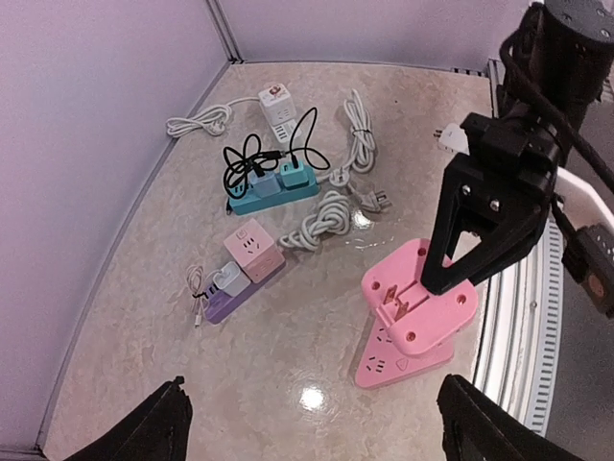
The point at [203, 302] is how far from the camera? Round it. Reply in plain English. Depth: 0.53 meters.
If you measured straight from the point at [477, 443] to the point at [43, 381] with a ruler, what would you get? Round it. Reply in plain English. Around 0.79 meters.
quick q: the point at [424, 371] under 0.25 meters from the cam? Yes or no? no
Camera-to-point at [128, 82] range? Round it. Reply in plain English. Somewhere near 0.62 meters.
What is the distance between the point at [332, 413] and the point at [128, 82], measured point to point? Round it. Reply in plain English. It's about 0.75 meters.
